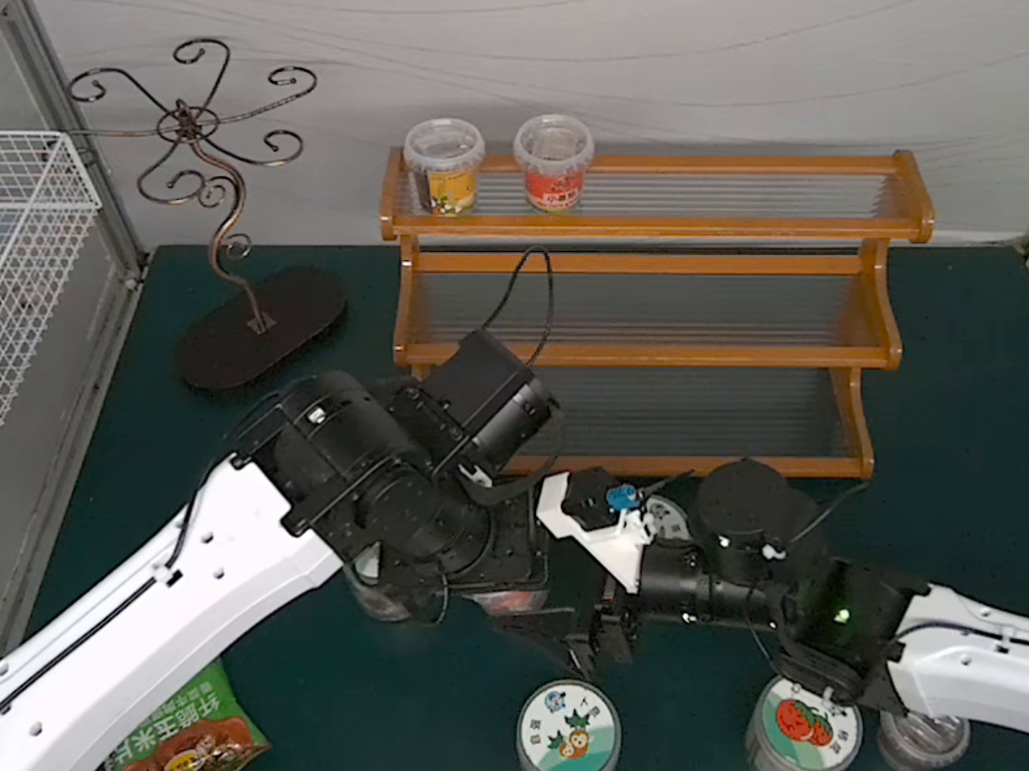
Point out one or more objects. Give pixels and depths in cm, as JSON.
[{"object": "small clear red seed container", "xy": [555, 150], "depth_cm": 83.5}, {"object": "small clear yellow seed container", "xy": [443, 154], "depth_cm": 82.4}, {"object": "jar with carrot lid", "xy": [569, 729], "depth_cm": 77.4}, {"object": "black metal jewelry stand", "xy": [224, 350], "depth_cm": 113.0}]
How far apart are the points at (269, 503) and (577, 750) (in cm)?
43.8
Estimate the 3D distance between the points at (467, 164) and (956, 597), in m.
0.50
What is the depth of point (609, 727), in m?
0.78
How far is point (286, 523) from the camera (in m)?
0.43
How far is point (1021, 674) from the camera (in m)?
0.53
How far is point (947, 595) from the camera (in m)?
0.58
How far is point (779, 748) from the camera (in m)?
0.77
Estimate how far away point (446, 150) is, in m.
0.82
